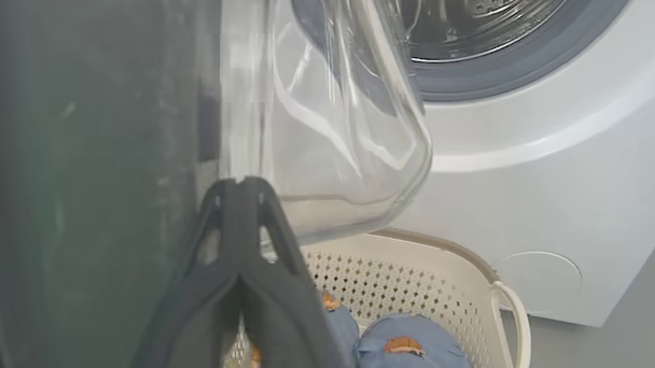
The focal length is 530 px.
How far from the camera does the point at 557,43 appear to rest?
522mm

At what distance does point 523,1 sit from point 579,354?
1.445ft

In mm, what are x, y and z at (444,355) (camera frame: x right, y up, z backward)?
(114, -171, -598)

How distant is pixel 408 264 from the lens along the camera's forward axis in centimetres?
67.2

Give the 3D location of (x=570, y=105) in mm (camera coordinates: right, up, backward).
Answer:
(236, 78, -560)

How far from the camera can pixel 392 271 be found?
0.679 meters

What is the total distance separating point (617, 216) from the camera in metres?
0.620

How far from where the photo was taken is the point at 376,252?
2.195 feet

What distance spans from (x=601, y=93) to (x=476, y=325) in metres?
0.271

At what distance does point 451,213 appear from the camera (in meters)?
0.647

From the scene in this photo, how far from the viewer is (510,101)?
0.569 meters

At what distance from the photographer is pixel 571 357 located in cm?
72.4

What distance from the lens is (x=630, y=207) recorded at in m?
0.610

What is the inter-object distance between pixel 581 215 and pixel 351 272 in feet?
0.847

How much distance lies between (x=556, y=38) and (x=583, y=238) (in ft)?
0.787

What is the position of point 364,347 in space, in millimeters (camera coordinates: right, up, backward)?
(35, -170, -612)
